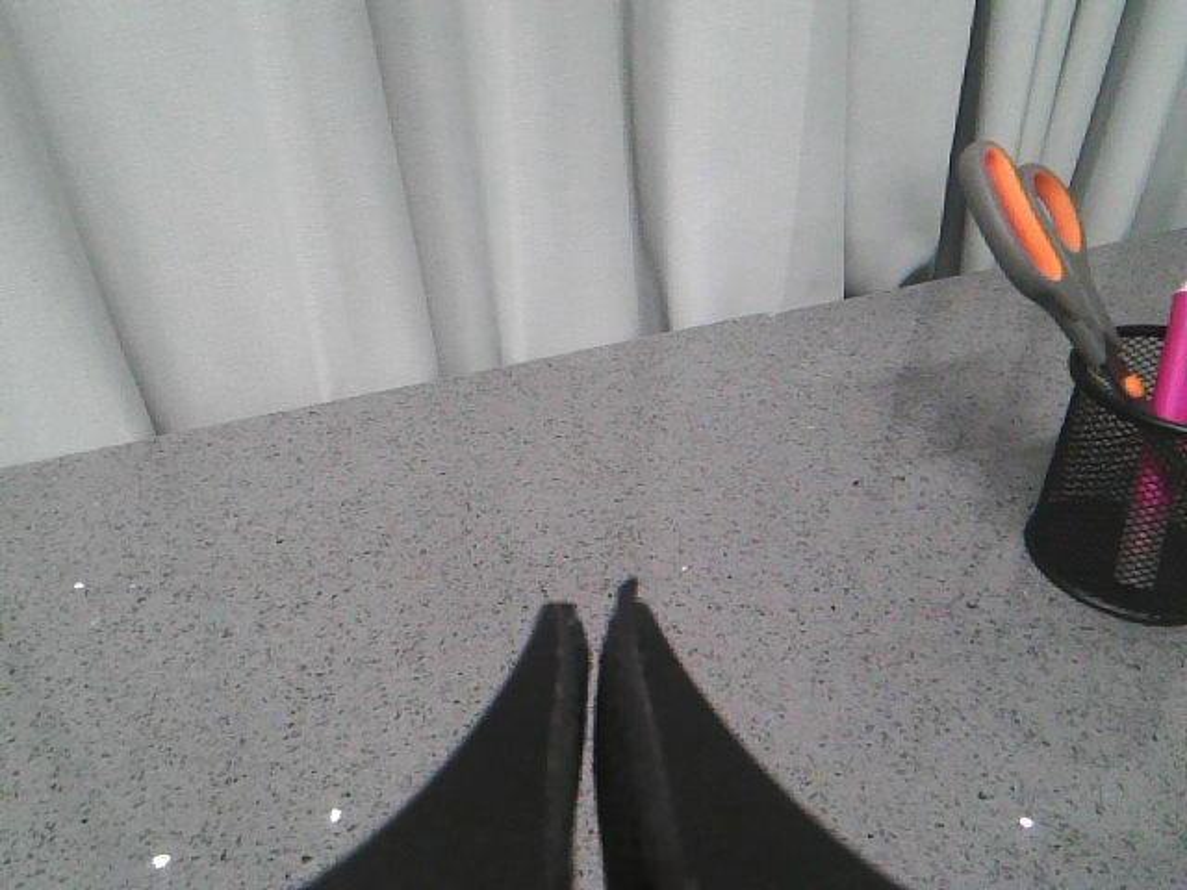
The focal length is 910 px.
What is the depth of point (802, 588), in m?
0.406
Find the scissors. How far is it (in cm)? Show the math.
Location: (1024, 208)
Edge pixels: (990, 142), (1111, 384)
Span in the image = sqrt((1111 - 990)^2 + (384 - 142)^2) = 271 px
True span: about 11.1 cm
Depth = focal length * true span / span in the image = 910 * 11.1 / 271 = 37.3 cm
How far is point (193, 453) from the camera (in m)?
0.490
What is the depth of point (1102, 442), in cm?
38.0
